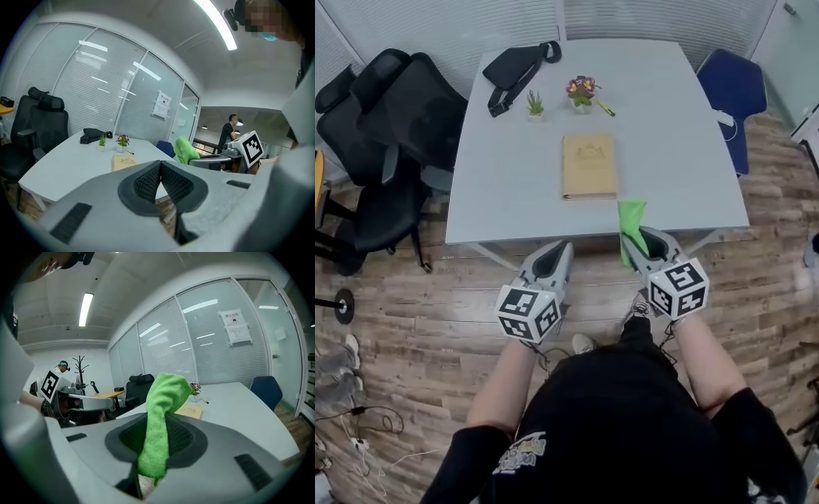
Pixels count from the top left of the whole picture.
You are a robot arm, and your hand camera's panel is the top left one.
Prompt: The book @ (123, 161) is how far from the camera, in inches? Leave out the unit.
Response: 15.2

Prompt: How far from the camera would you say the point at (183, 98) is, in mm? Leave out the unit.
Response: 1846

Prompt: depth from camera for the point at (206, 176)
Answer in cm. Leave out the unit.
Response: 5.6

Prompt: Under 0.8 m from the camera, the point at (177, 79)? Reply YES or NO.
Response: NO

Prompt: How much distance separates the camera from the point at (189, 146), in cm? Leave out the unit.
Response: 19.3

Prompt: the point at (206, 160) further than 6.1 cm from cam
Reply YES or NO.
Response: YES

